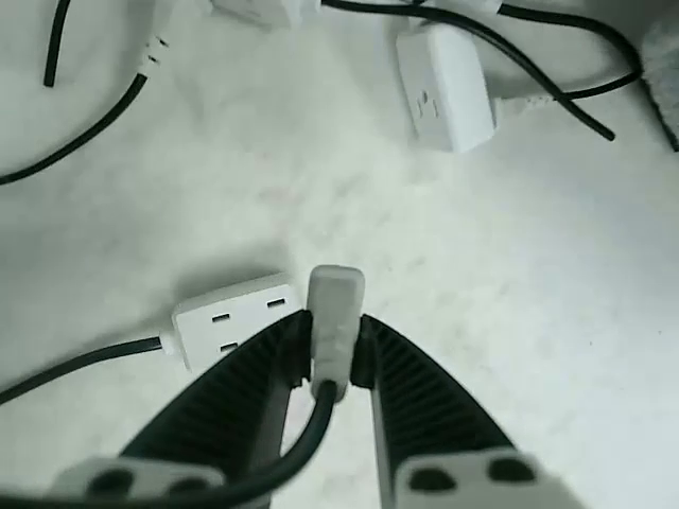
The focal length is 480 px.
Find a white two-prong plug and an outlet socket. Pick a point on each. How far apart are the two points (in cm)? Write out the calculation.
White two-prong plug: at (335, 302), depth ≈ 11.9 cm
Outlet socket: at (227, 323), depth ≈ 19.6 cm
Difference across the image ≈ 4.9 cm
Depth difference = 19.6 − 11.9 = 7.7 cm
Straight-line distance = √(difference across the image² + depth difference²) = √(4.9² + 7.7²) = 9.1 cm
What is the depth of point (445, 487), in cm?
7.4
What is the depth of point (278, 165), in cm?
20.6
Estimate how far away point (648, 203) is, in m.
0.243
